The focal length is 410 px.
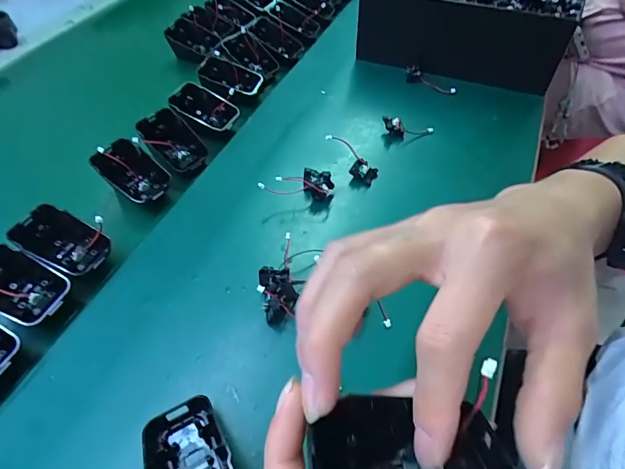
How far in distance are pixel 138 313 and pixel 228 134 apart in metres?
0.222

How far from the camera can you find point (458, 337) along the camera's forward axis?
0.136 meters

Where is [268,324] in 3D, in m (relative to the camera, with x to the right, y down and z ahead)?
(-0.033, 0.067, 0.305)

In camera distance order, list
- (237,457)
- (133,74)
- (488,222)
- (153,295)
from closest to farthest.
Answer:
(488,222) < (237,457) < (153,295) < (133,74)

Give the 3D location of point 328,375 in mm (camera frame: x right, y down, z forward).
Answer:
(6, 49, 141)

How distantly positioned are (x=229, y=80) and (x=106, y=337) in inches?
12.79

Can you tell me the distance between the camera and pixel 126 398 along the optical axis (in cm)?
28.1

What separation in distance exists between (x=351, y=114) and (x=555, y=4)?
0.260 meters

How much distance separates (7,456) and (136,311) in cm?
11.6

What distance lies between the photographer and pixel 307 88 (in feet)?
1.596

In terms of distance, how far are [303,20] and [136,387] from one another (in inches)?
21.02

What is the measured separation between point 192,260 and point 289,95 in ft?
0.742

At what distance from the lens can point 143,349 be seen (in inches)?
11.99

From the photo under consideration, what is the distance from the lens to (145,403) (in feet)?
0.911

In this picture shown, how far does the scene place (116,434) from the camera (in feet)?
0.874

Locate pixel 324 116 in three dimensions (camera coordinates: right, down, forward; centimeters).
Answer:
(1.3, -13.2, 45.9)

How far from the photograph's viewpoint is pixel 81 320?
1.077 feet

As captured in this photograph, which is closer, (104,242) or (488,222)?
(488,222)

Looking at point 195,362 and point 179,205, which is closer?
point 195,362

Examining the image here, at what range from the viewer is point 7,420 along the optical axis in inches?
10.77

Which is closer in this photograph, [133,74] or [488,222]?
[488,222]

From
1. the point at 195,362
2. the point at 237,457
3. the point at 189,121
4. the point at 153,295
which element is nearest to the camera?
the point at 237,457

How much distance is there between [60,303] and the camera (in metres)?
0.313
